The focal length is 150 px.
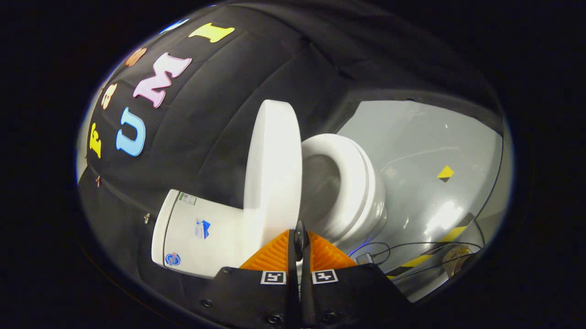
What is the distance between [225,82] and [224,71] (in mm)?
81

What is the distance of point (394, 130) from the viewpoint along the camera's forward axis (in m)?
0.586

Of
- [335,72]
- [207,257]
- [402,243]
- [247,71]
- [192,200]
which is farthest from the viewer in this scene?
[335,72]

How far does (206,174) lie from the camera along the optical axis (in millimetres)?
845

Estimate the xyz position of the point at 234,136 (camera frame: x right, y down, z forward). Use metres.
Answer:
(-0.362, -0.225, 0.787)

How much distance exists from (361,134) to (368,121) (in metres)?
0.105

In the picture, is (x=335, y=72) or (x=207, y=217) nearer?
(x=207, y=217)

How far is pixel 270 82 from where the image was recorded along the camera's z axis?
2.229ft

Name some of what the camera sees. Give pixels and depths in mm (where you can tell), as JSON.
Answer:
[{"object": "glossy grey floor", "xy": [425, 151]}, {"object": "bowl", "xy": [366, 219]}, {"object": "seat ring", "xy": [353, 183]}, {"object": "cistern", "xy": [198, 233], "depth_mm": 342}, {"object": "toilet lid", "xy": [273, 169]}]

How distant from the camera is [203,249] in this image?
305 millimetres

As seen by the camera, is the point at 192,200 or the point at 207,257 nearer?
the point at 207,257

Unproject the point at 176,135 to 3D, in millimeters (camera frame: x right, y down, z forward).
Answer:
(-692, -233, 625)

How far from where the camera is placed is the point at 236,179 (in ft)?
3.138

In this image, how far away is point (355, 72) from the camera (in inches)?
26.22

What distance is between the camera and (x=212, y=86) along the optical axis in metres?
0.567

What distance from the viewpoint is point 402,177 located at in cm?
47.1

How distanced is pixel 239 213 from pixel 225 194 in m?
0.599

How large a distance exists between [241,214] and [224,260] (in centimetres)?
20.0
